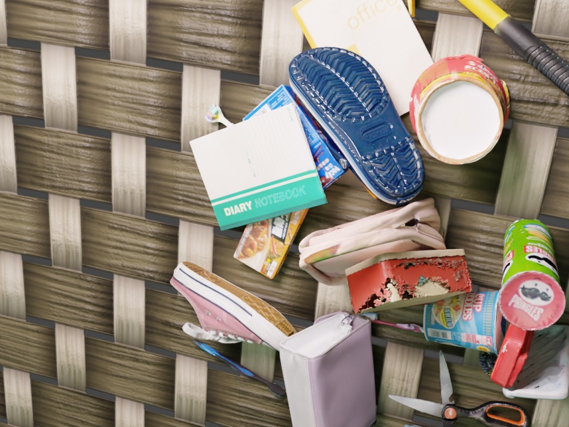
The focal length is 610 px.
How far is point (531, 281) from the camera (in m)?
0.741
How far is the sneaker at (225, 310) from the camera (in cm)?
98.6
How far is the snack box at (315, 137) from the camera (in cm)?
89.7
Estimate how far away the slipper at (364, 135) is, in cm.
84.1
